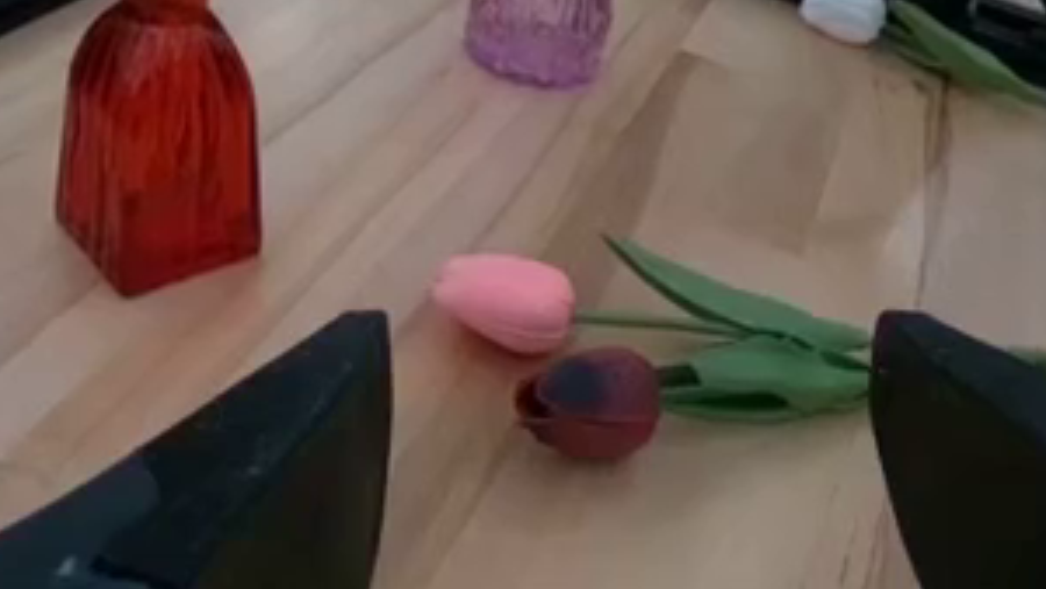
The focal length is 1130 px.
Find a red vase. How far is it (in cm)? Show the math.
Pixel: (158, 200)
Edge pixels: (67, 106), (252, 106)
Apparent span = 252 - 67 = 185 px
Real span ≈ 5.4 cm
Distance from the camera = focal length · real span / apparent span = 1130 · 5.4 / 185 = 33.0 cm
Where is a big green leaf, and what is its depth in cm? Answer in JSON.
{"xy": [692, 291], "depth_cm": 41.5}
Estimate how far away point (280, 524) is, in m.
0.074
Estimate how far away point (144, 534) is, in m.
0.063
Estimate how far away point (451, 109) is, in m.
0.503
